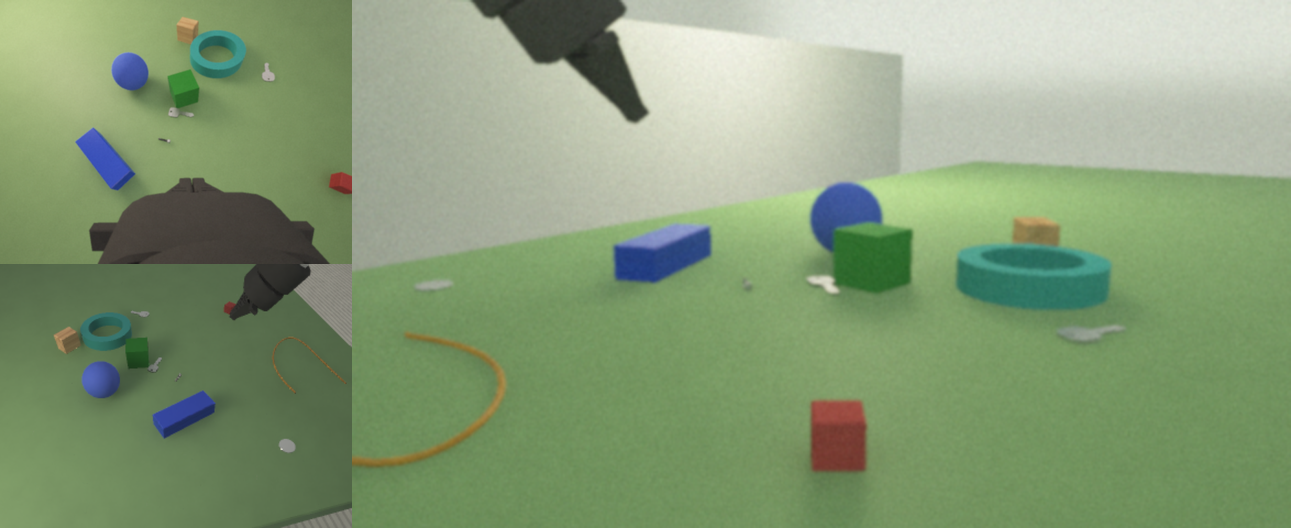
I need to know which of the key seen at column 178, row 113 and the block seen at column 105, row 158 is farther from the camera.
Answer: The key is further away.
I need to know which of point column 65, row 23 and point column 340, row 150 is farther from the camera.
Answer: Point column 65, row 23 is further away.
I need to know which of point column 336, row 228 and point column 128, row 27 is farther from the camera.
Answer: Point column 128, row 27 is further away.
I need to know which of point column 117, row 19 and point column 83, row 142 is farther from the camera.
Answer: Point column 117, row 19 is further away.
distance camera the ball seen at column 130, row 70
Answer: Its depth is about 0.28 m.
How far is the bolt seen at column 165, row 140 from where the picture was taken?
Answer: Roughly 0.28 m from the viewpoint.
